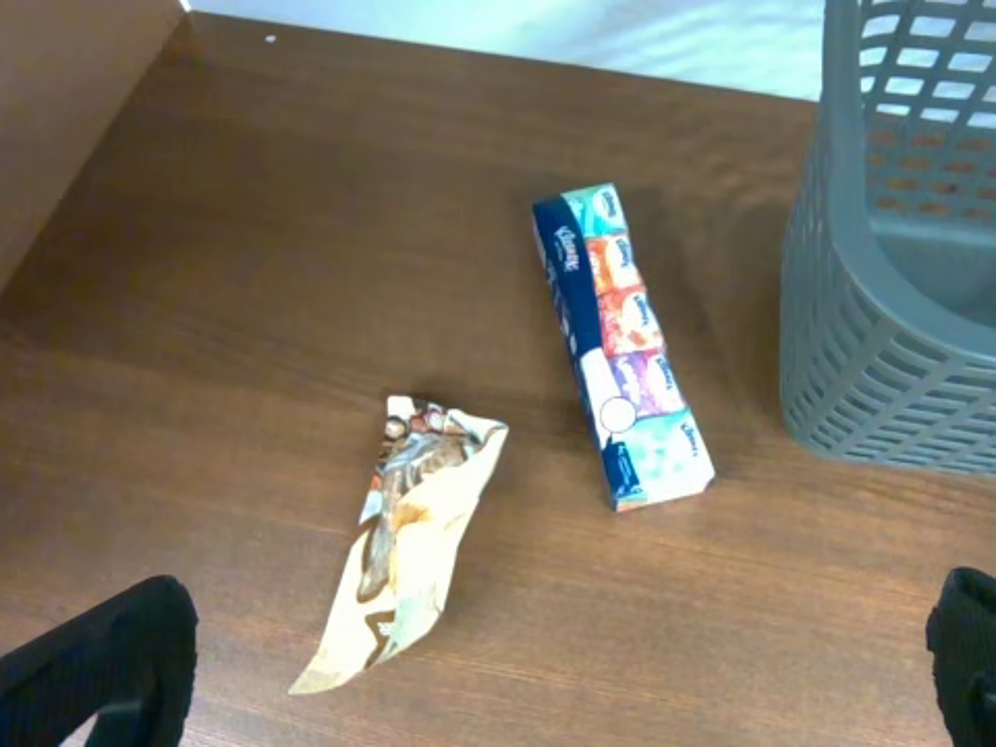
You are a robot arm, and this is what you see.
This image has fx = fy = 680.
<question>Could you work out how far sideways the hand has to go to line up with the cream snack wrapper at (438, 445)?</question>
<answer>112mm left.</answer>
<question>How far forward, along the gripper's axis, is the cream snack wrapper at (438, 445) from the tips of the jaws?</question>
<answer>339mm.</answer>
